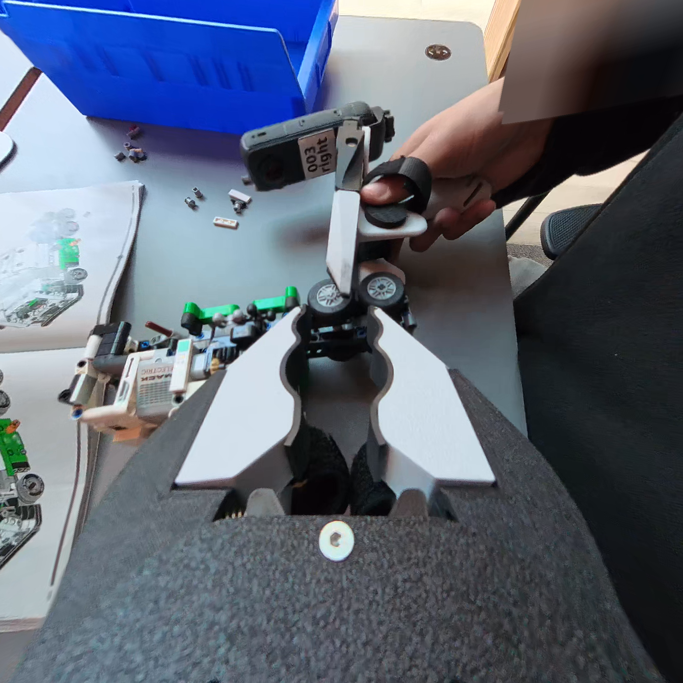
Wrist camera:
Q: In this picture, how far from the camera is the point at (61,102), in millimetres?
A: Around 357 mm
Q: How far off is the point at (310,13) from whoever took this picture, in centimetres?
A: Around 37.5 cm
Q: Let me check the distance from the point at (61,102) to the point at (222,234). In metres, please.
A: Around 0.302 m
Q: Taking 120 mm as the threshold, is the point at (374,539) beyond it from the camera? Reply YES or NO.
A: NO
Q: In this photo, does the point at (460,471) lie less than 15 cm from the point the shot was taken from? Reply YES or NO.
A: YES
